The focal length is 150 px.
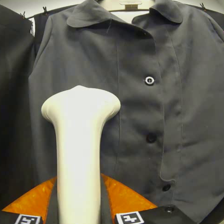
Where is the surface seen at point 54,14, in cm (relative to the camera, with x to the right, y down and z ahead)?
(-12.3, -28.1, 28.0)

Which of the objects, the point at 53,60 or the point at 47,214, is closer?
the point at 47,214

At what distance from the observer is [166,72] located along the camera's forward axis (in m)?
0.232

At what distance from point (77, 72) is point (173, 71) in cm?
16.2

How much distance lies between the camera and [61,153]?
11.7 centimetres

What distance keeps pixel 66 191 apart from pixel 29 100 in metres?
0.216

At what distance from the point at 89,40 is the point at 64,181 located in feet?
0.835

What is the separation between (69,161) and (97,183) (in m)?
0.030

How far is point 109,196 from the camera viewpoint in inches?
3.90

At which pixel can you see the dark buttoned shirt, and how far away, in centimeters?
(144, 108), 23.5 centimeters

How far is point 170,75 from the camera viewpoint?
231 mm

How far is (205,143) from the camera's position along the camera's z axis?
0.717ft

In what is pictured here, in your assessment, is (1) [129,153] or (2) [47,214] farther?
(1) [129,153]

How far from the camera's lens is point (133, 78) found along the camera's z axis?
237 millimetres

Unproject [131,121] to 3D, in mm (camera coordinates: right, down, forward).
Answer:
(33, 17, 240)

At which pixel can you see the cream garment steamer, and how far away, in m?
(80,164), 0.109 m

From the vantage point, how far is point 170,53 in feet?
0.760

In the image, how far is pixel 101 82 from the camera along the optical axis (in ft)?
0.801

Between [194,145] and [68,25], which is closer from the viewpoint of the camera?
[194,145]
